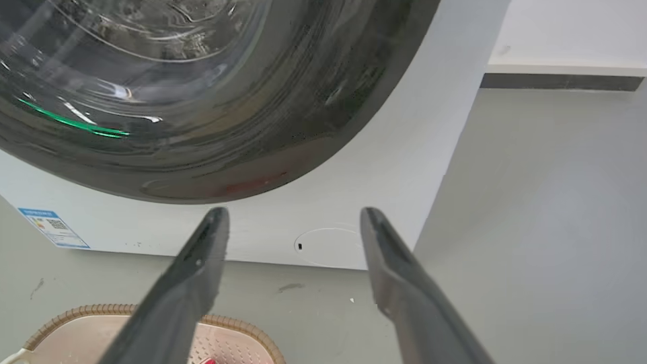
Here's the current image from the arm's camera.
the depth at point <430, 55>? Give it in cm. 27.6 centimeters.
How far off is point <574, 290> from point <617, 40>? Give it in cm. 66.7 centimeters.
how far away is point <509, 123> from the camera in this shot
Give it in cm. 85.0 centimeters.
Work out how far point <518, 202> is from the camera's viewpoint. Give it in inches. 26.5 inches.
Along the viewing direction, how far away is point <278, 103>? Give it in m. 0.279 meters.
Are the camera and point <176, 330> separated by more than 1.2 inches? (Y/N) Y.
